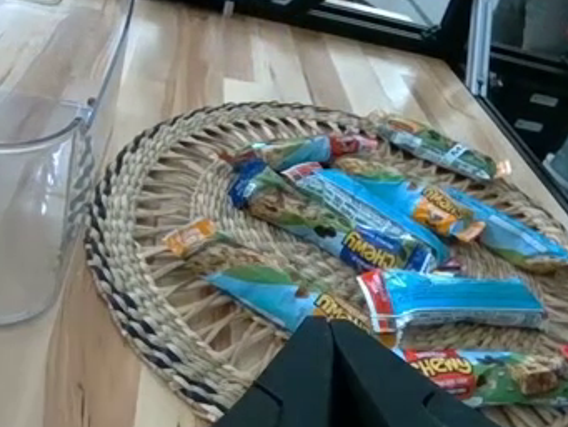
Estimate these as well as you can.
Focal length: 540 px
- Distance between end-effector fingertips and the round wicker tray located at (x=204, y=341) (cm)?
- 15.3 cm
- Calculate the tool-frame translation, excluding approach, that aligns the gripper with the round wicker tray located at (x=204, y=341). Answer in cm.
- 5.0 cm to the left / 6.9 cm down
